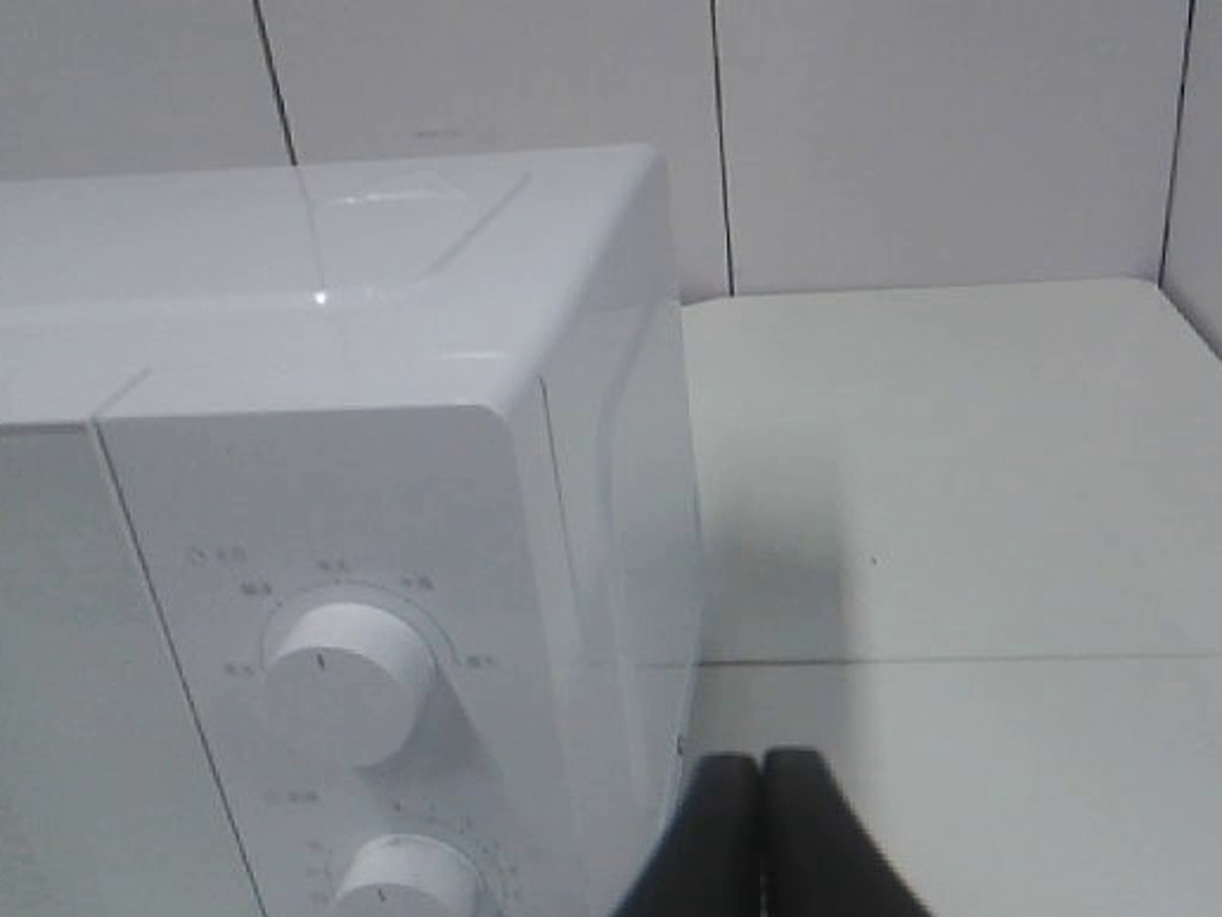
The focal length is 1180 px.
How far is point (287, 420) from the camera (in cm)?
25.6
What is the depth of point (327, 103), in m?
0.939
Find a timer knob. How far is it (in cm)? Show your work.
Position in the image: (349, 676)
Edge pixels: (270, 652), (419, 712)
Size in the image = √((419 - 270)² + (712 - 652)²) = 161 px
True size ≈ 3.6 cm
Depth = focal length × true size / size in the image = 1180 × 3.6 / 161 = 26.4 cm
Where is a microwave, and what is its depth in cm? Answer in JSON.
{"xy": [344, 515], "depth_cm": 26.7}
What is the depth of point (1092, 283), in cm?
104.8
